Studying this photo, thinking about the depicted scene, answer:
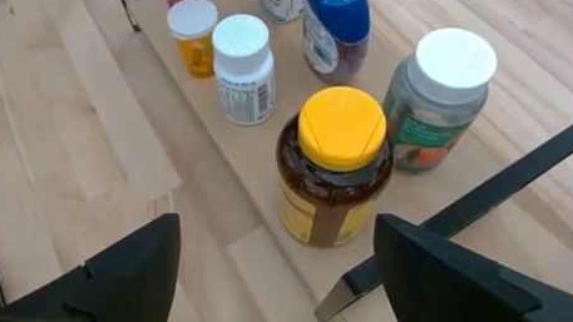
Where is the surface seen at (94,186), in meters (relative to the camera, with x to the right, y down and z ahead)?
(-0.196, 0.026, 0.399)

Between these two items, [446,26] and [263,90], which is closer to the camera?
[263,90]

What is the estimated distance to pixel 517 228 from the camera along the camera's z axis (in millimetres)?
385

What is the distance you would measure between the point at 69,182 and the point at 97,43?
0.619 feet

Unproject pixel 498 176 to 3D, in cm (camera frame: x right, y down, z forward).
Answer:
(10.3, 0.7, 21.0)

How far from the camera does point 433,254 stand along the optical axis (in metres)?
0.084

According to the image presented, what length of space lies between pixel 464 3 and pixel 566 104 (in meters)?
0.163

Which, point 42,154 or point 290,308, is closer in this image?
point 290,308

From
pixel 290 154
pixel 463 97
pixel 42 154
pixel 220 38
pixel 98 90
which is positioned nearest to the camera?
pixel 290 154

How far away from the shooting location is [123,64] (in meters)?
0.469

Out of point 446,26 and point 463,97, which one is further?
point 446,26

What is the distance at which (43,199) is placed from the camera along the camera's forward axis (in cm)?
39.1

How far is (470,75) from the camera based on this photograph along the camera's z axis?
10.41 inches

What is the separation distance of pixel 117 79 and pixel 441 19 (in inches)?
15.23

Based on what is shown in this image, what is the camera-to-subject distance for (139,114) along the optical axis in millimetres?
437

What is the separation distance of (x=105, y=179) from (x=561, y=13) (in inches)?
21.40

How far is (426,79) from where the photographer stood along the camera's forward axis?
0.880 feet

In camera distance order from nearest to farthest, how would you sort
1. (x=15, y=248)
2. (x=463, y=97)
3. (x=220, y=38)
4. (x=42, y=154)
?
(x=463, y=97) → (x=220, y=38) → (x=15, y=248) → (x=42, y=154)

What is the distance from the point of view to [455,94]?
0.869 ft

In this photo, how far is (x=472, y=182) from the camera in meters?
0.360

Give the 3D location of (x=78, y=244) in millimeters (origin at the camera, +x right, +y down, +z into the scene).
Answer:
(-199, 80, 371)

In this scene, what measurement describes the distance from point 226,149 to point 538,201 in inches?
11.40
